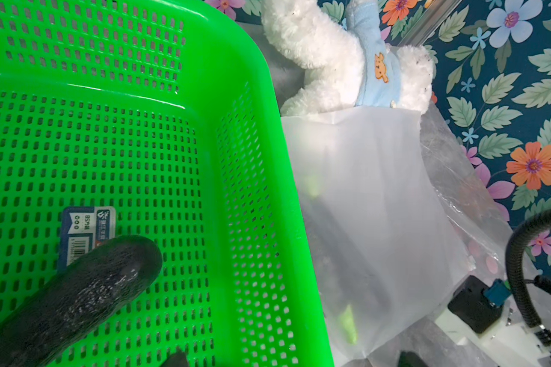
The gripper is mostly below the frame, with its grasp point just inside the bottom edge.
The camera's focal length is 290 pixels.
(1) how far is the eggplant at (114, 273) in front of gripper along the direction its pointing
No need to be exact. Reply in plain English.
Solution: Around 88 mm forward.
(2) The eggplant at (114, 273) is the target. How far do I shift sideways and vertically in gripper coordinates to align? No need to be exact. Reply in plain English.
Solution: To line the gripper up with the eggplant at (114, 273) in its own frame, it should move 121 mm to the left and 36 mm down.
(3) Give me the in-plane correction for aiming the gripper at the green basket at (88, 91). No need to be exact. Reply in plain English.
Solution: Jog 200 mm to the left and 55 mm up.
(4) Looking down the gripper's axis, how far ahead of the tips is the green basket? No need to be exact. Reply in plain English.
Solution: Estimated 227 mm.
